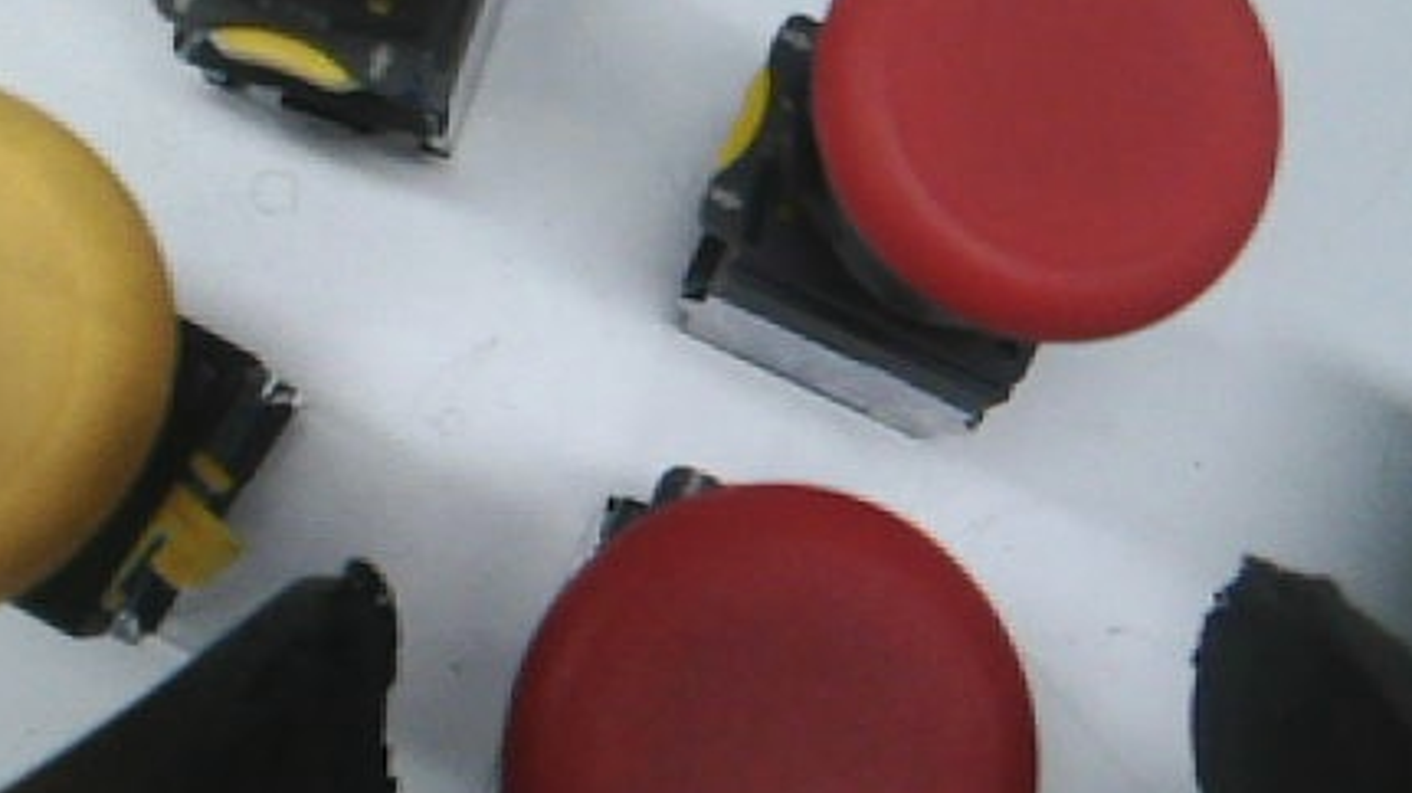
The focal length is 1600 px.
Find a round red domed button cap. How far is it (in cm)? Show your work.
Position in the image: (774, 758)
Edge pixels: (506, 766), (1033, 766)
Size in the image = 1033 − 506 = 527 px
True size ≈ 3.8 cm
Distance from the camera = focal length × true size / size in the image = 1600 × 3.8 / 527 = 11.5 cm
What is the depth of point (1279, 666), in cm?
11.1
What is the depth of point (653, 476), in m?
0.190
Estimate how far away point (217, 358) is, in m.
0.150
